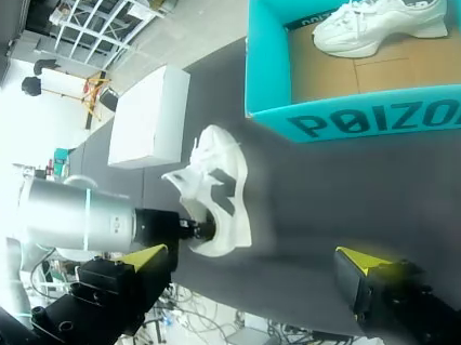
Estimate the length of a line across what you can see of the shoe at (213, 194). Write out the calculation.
Real span ≈ 24.0 cm
Edges: (194, 145), (235, 247)
Span in the image = sqrt((235 - 194)^2 + (247 - 145)^2) = 110 px
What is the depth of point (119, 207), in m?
0.296
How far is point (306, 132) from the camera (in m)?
0.362
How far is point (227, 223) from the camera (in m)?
0.434
